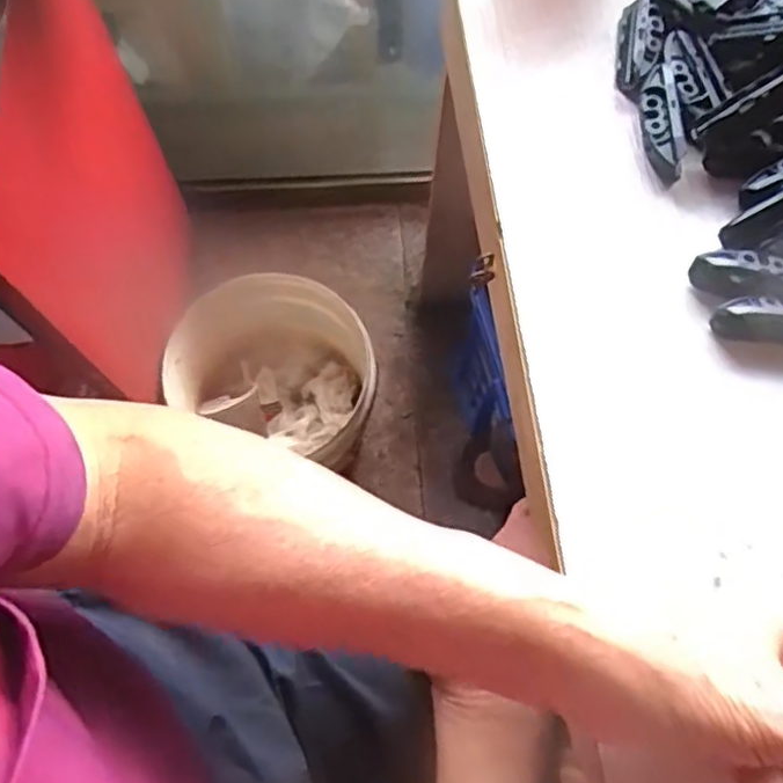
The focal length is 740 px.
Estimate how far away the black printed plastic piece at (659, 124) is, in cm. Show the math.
Opposite edges: (654, 66), (674, 184)
Real size ≈ 6.9 cm
Size in pixels = √((674 - 654)² + (184 - 66)²) = 120 px
Distance = focal length × real size / size in pixels = 740 × 6.9 / 120 = 42.5 cm
